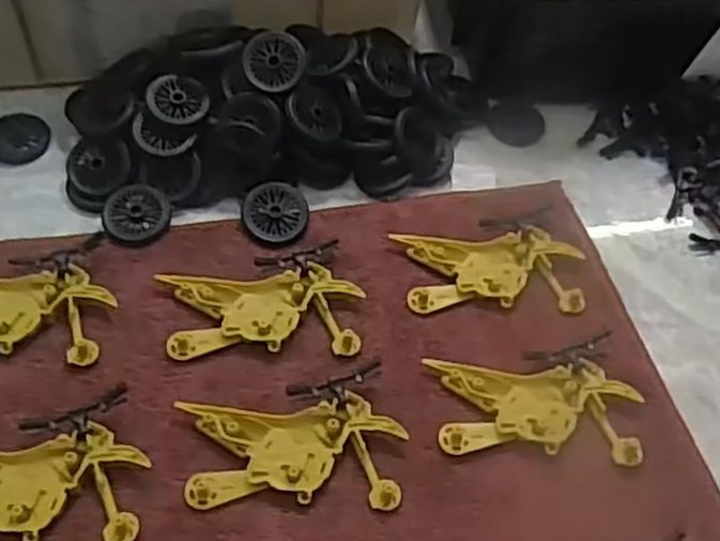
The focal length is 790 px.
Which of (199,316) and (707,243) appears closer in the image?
(199,316)

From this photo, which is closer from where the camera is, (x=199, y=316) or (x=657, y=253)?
(x=199, y=316)

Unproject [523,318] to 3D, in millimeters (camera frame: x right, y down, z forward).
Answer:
(90, 26, 431)

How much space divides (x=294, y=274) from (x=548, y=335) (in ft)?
0.463

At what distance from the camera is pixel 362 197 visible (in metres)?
0.488

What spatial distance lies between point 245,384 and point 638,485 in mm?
197

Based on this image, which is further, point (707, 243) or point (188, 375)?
point (707, 243)

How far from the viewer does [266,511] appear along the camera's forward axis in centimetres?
36.0

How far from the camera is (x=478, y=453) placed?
0.384 m

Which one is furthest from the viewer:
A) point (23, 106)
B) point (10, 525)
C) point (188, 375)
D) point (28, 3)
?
point (23, 106)

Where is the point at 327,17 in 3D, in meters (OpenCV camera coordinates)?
(-0.021, -0.164, 0.510)

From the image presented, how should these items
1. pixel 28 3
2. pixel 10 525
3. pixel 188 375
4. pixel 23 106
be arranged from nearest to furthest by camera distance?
pixel 10 525
pixel 188 375
pixel 28 3
pixel 23 106

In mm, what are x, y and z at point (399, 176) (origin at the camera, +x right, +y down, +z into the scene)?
(24, -58, 485)

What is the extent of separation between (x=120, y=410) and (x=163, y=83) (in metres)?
0.198

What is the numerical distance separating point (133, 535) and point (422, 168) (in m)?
0.267

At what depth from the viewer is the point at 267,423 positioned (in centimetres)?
37.8

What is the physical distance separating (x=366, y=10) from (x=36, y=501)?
35.0cm

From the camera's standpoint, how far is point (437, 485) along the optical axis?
0.376m

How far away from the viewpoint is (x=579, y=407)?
397 millimetres

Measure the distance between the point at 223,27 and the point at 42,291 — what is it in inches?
7.79

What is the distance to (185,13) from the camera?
0.477 m

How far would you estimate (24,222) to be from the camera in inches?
17.94

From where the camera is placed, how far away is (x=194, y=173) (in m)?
0.464
